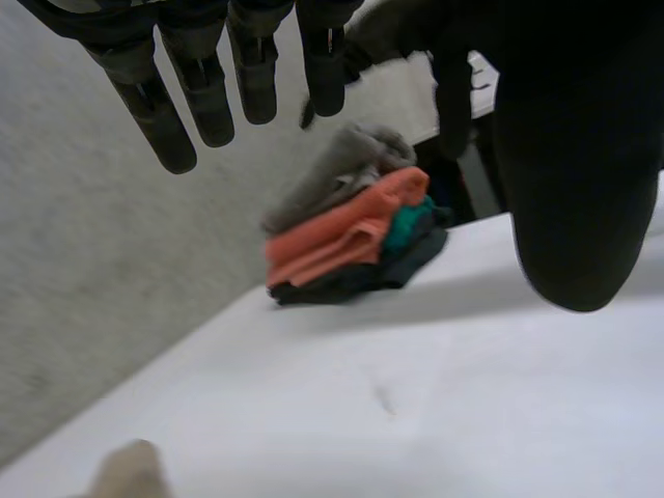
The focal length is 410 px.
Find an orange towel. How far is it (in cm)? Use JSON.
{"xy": [347, 233], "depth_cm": 50.2}
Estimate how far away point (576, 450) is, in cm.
19.3
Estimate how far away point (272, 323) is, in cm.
58.8
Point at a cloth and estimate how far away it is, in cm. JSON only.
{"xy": [358, 147], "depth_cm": 50.3}
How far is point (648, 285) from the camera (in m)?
0.29
